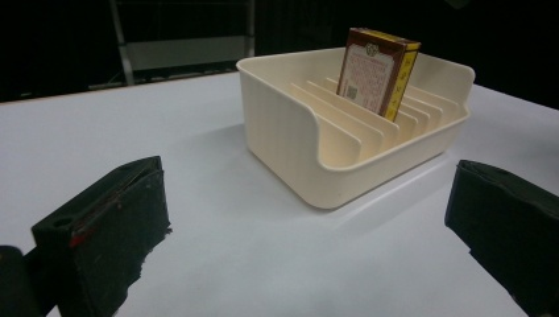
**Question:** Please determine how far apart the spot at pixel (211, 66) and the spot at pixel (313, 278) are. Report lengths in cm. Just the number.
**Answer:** 183.5

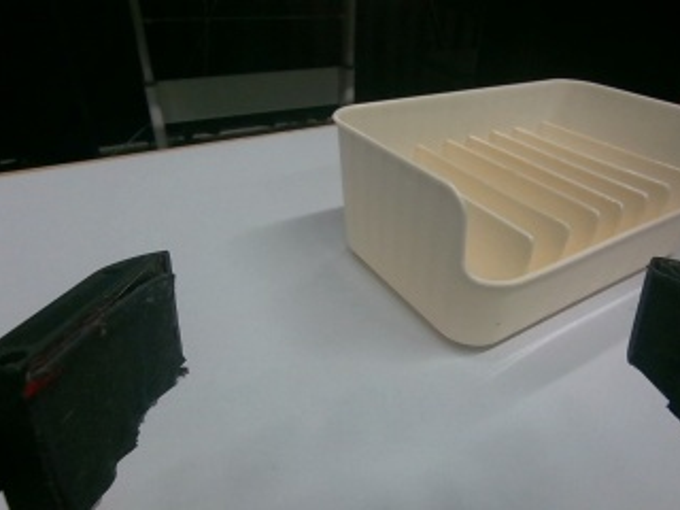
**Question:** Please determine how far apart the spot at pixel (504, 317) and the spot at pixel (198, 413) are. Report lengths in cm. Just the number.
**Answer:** 15.2

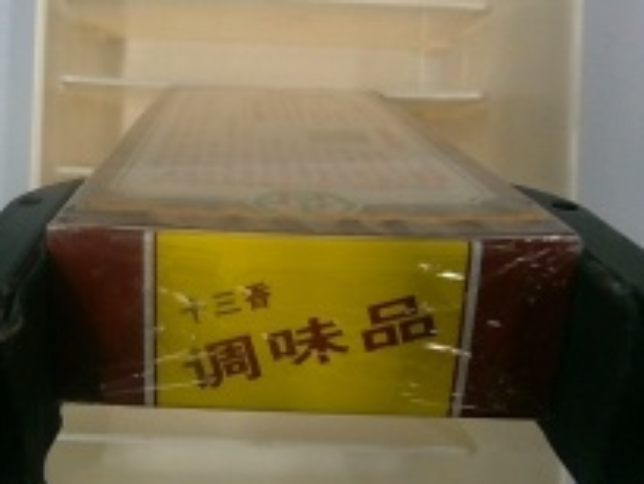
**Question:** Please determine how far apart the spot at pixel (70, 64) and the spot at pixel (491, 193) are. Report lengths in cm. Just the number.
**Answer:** 16.7

